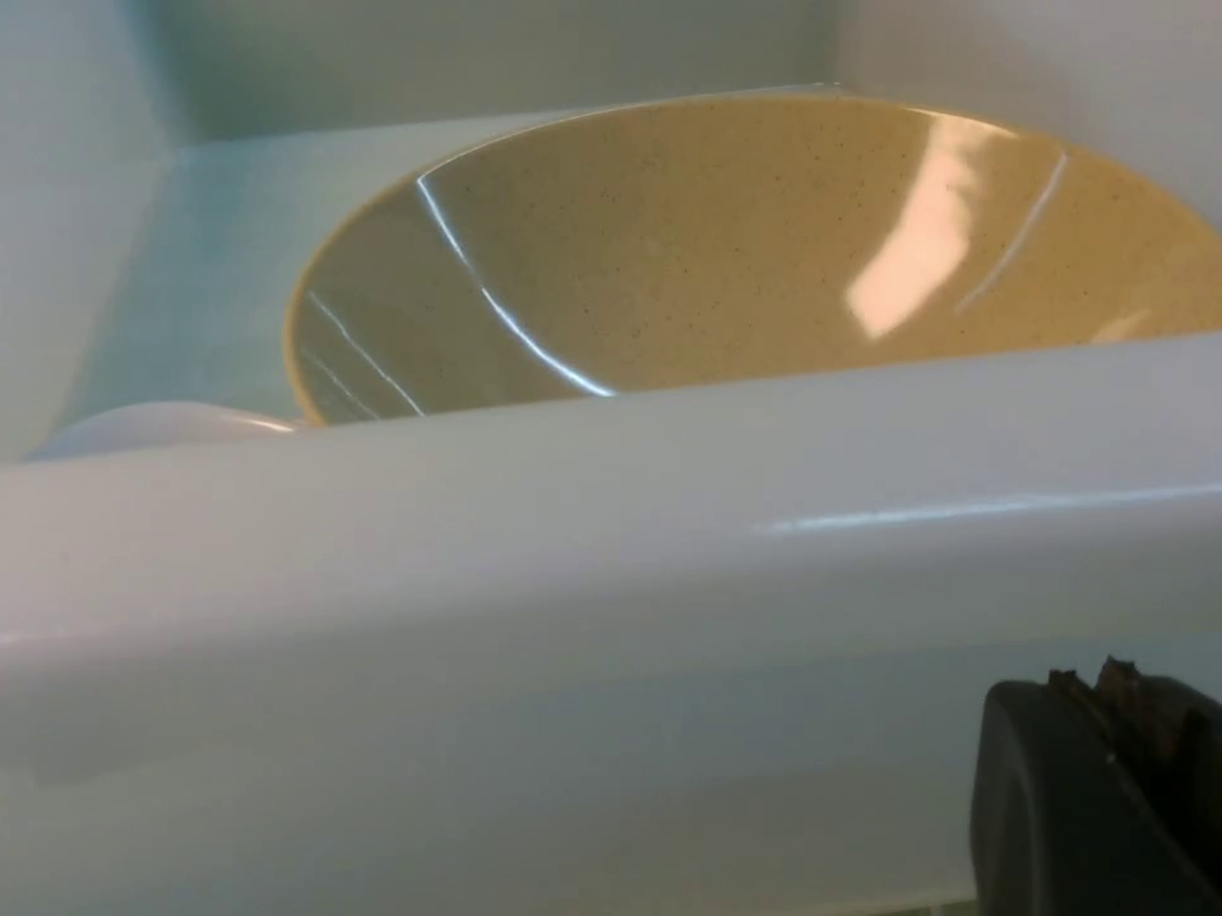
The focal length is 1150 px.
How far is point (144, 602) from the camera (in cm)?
12.1
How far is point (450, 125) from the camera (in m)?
0.581
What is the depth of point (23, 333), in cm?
38.6
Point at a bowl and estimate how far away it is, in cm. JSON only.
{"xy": [722, 237], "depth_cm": 37.0}
